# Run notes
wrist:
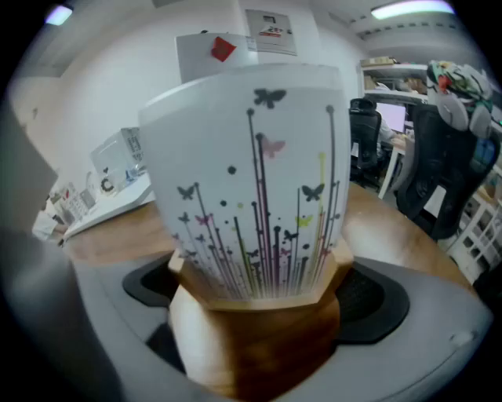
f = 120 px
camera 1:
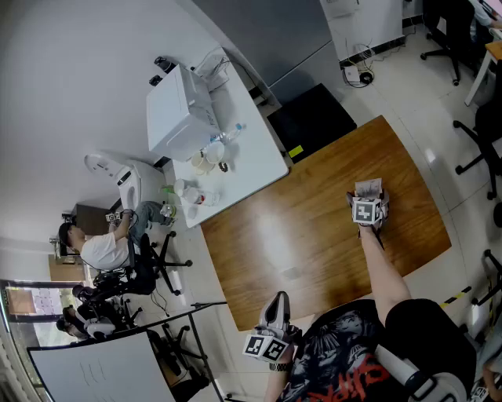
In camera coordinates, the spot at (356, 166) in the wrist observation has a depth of 122.9 centimeters.
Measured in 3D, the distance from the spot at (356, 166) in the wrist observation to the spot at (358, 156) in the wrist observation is 13.6 centimeters.
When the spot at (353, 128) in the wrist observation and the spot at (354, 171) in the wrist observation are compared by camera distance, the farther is the spot at (354, 171) in the wrist observation.
